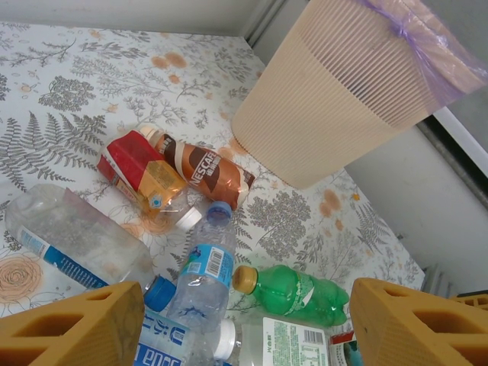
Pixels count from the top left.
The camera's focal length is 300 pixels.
Would it be a mistake to describe the green bottle located at (301, 293) as being to the left of the brown Nescafe bottle located at (210, 174) in this photo? Answer: yes
Which way would you flick the brown Nescafe bottle located at (210, 174), right or left from the camera's view, to widen its gap to the green bottle located at (301, 293)? Answer: left
Would the NumPy slice img[:, :img.shape[1] // 2] include the part of the bin located at (343, 100)? Answer: no
